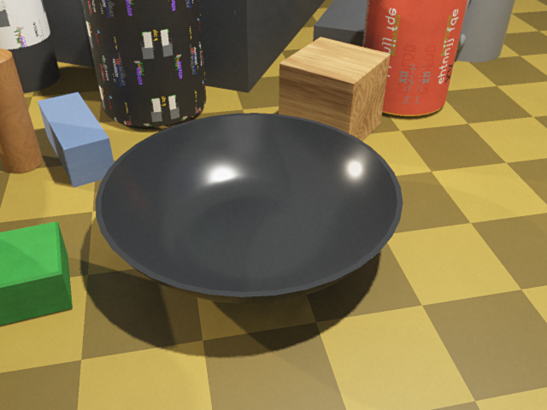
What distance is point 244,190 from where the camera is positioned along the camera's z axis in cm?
36.5

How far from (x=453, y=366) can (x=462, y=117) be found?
0.25 metres

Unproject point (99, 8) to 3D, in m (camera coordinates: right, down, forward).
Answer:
(-0.118, -0.133, 0.377)

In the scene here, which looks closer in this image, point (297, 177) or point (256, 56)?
point (297, 177)

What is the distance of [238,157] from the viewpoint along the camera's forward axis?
37.3cm

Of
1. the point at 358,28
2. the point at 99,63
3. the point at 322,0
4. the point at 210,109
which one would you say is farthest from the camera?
the point at 322,0

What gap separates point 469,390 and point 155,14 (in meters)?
0.30

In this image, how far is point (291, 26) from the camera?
1.873 ft

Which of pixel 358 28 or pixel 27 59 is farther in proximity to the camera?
pixel 358 28

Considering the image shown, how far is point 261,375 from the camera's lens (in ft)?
0.85

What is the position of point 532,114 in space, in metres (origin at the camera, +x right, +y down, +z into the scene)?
(0.214, -0.075, 0.460)

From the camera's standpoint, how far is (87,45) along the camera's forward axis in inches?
20.18

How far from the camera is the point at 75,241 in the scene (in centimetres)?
33.1

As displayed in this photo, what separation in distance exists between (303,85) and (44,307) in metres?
0.22

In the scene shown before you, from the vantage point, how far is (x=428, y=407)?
24.6 cm

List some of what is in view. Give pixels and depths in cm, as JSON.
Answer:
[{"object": "cube", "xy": [335, 85], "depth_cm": 37.9}, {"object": "block", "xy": [77, 138], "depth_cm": 36.6}]

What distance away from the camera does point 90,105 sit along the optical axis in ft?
1.53

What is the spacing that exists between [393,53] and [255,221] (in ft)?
0.59
